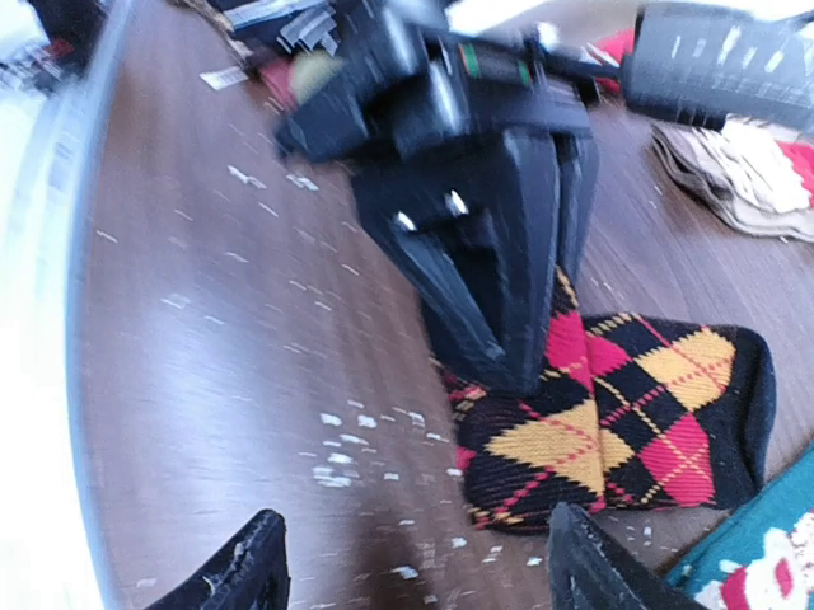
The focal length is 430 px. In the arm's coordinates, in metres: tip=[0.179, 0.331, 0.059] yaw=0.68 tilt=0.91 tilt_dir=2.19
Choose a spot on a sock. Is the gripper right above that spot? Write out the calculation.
Sock: pixel (636, 420)
Spot straight below the gripper: (408, 529)
Gap right in the image: about 0.086 m
Gap up in the image: about 0.033 m
Image right, in the arm's axes = (cos(yaw), sin(yaw)) = (cos(0.68), sin(0.68)) = (0.778, 0.629)
Image up, in the arm's axes = (-sin(yaw), cos(yaw)) = (-0.629, 0.778)
Move = gap right * image right + gap up * image up = 0.086 * (0.778, 0.629) + 0.033 * (-0.629, 0.778) = (0.046, 0.080) m
Goal = tip + move = (0.179, 0.331) + (0.046, 0.080) = (0.225, 0.411) m
Length of the move = sqrt(0.046^2 + 0.080^2) = 0.092 m
Lined up (within 0.02 m)? 0.092 >= 0.02, so no
